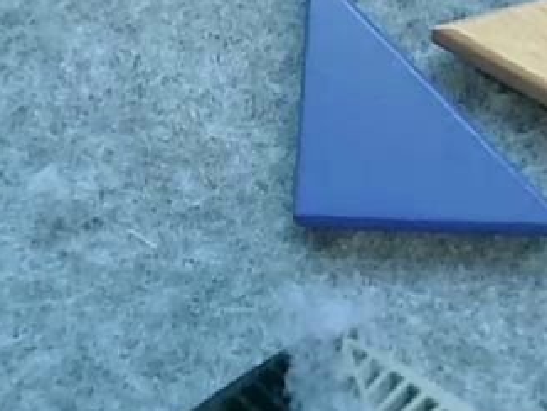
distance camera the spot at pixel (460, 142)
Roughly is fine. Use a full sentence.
The distance from the camera to the spot at pixel (460, 142) is 12cm.
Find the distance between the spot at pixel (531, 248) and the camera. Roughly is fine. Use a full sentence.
The spot at pixel (531, 248) has a depth from the camera of 13cm.
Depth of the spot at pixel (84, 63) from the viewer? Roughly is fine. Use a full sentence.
Seen from the camera, the spot at pixel (84, 63) lies at a depth of 15cm.
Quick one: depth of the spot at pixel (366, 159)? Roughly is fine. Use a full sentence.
The estimated depth of the spot at pixel (366, 159) from the camera is 12cm.
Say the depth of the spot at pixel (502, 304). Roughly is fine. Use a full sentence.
The image puts the spot at pixel (502, 304) at a depth of 13cm.
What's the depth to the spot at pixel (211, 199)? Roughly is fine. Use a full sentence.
The distance between the camera and the spot at pixel (211, 199) comes out to 14cm.
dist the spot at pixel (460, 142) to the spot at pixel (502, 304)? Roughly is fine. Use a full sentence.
The real-world distance between the spot at pixel (460, 142) and the spot at pixel (502, 304) is approximately 3cm.
